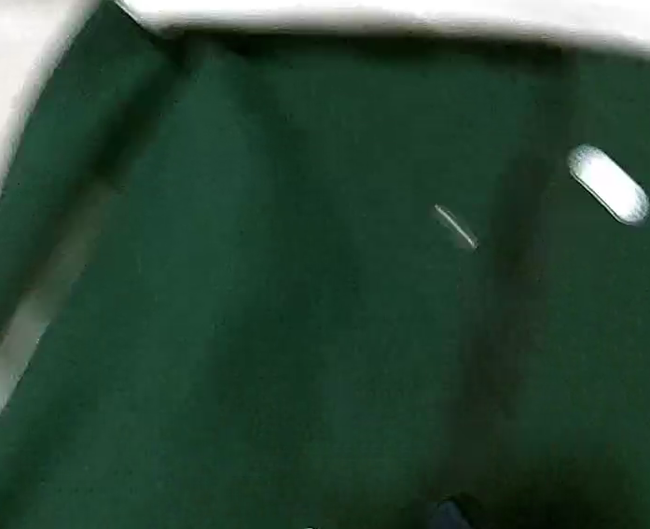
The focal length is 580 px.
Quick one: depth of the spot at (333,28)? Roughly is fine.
22 cm
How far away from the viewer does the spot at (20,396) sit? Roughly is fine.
20 cm
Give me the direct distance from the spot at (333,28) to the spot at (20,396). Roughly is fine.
20 cm
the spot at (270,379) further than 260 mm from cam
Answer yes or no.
no
